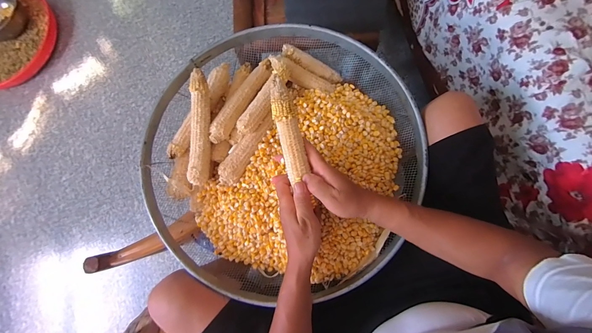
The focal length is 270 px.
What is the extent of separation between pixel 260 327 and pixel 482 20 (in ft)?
2.248

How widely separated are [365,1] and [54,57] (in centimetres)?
122.2

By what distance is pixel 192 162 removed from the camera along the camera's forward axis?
493mm

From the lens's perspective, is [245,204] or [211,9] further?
[211,9]

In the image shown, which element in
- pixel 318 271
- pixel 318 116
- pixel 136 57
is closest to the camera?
pixel 318 271

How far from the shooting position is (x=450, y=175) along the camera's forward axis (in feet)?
1.431

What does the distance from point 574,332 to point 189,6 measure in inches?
52.74

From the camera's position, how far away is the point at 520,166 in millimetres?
557

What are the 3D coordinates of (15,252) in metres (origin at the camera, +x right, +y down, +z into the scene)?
(-0.979, 0.299, 0.945)

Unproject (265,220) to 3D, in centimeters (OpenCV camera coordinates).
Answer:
(-5.6, 9.9, 49.1)

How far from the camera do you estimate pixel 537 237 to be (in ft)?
1.841

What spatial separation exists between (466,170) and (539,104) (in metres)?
0.206

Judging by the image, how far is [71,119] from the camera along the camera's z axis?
3.431ft

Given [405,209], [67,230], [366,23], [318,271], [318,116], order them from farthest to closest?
[67,230] → [366,23] → [318,116] → [318,271] → [405,209]

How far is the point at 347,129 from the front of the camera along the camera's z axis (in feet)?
1.685

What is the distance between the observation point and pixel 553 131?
0.462 meters

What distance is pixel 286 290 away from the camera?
398 mm

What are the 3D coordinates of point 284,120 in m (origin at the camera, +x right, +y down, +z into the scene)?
(-0.017, -0.069, 0.407)

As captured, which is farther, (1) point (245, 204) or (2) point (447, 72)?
(2) point (447, 72)

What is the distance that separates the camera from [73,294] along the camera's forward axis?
92.1 cm

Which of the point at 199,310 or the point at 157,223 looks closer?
the point at 199,310

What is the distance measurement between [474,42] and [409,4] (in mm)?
249

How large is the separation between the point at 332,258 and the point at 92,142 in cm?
103.1
